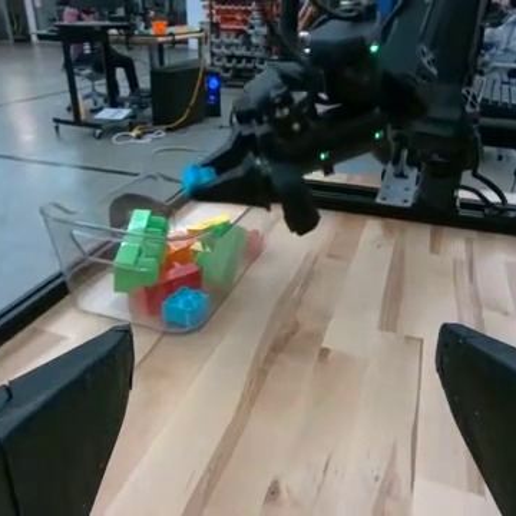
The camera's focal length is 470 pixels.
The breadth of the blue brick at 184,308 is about 4 cm.
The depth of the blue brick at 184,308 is 43 cm.
